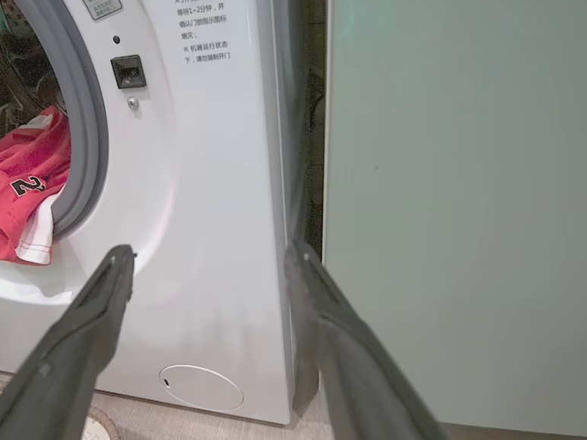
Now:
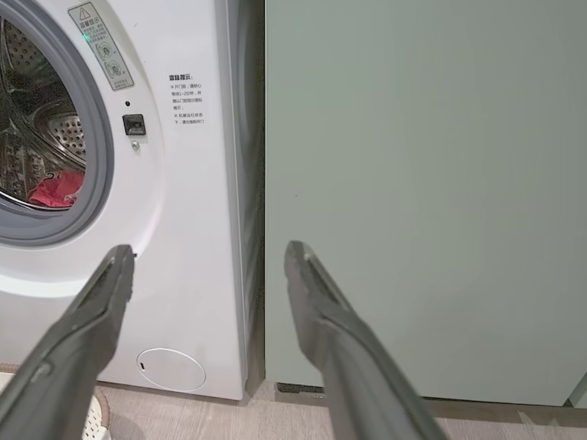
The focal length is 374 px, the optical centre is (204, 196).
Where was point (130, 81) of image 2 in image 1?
[116, 2]
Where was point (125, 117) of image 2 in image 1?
[116, 61]
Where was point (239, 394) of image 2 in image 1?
[285, 416]
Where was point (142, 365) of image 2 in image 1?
[166, 381]
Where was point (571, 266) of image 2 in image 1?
out of view
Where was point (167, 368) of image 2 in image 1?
[197, 386]
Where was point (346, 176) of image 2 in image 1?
[457, 132]
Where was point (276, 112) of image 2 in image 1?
[346, 32]
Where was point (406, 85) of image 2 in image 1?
out of view
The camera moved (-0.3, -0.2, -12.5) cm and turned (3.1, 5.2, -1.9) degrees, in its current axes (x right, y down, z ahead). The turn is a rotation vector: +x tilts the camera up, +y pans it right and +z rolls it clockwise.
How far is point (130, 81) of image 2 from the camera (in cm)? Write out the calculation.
Same point in image 1: (116, 2)
Lens distortion: small
Corrected for the turn = (116, 2) rotated by (-3.1, -5.2, 1.9) degrees = (88, 19)
Disparity in y = 19 − 81 = -62 px
Pixels from centre = 19 − 196 = -177 px
Depth = (focal length × move down − pixels from centre × move ahead) / disparity = (374 × (-0.2) − (-177) × (-12.5)) / (-62) = (-74.8 − 2212.5) / (-62) = -2287.3 / (-62) = 36.9 cm
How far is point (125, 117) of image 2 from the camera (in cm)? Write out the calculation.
Same point in image 1: (116, 61)
Lens distortion: small
Corrected for the turn = (116, 61) rotated by (-3.1, -5.2, 1.9) degrees = (86, 77)
Disparity in y = 77 − 117 = -40 px
Pixels from centre = 77 − 196 = -119 px
Depth = (focal length × move down − pixels from centre × move ahead) / disparity = (374 × (-0.2) − (-119) × (-12.5)) / (-40) = (-74.8 − 1487.5) / (-40) = -1562.3 / (-40) = 39.1 cm
